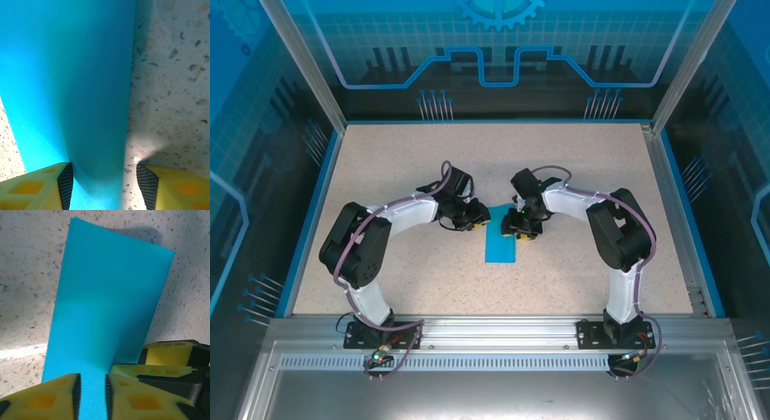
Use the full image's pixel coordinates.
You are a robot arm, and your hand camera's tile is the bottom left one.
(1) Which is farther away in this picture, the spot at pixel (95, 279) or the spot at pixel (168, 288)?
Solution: I think the spot at pixel (168, 288).
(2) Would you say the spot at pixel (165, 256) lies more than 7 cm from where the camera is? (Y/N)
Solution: Y
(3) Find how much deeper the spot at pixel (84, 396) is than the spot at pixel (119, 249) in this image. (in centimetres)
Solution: by 3.0 cm
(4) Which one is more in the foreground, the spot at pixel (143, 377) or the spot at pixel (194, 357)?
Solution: The spot at pixel (143, 377), it seems.
